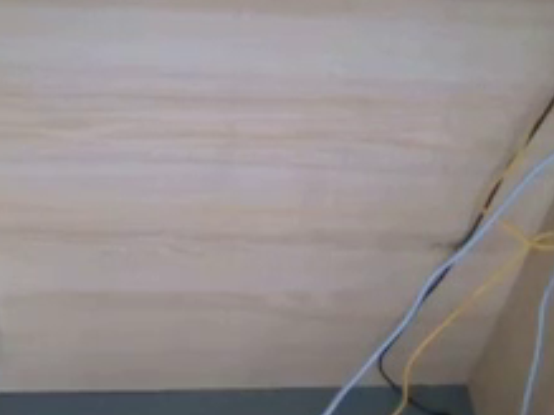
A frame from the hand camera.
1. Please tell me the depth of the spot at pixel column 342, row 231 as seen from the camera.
About 1.054 meters
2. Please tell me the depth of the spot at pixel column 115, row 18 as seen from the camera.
About 0.834 meters
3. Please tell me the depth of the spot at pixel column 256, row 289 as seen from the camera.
About 1.101 meters
